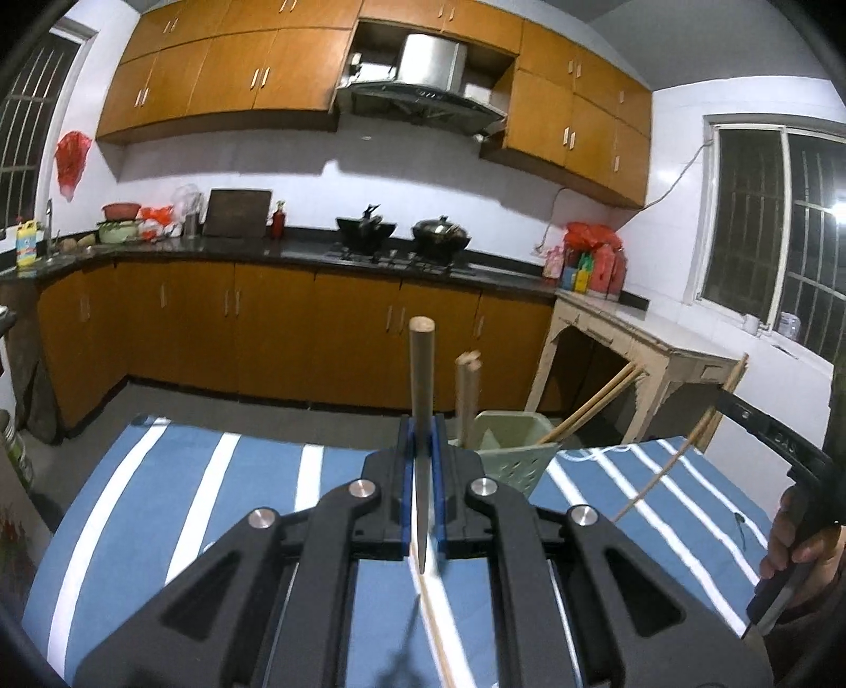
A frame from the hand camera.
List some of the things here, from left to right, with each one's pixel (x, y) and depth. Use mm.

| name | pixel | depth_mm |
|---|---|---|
| dark cutting board | [231, 213] | 1571 |
| red sauce bottle | [278, 217] | 1640 |
| gas stove | [398, 260] | 1512 |
| stainless steel range hood | [424, 86] | 1171 |
| light green plastic basket | [504, 441] | 377 |
| red plastic bag | [579, 236] | 1926 |
| yellow detergent bottle | [582, 276] | 1939 |
| wooden side table | [671, 356] | 824 |

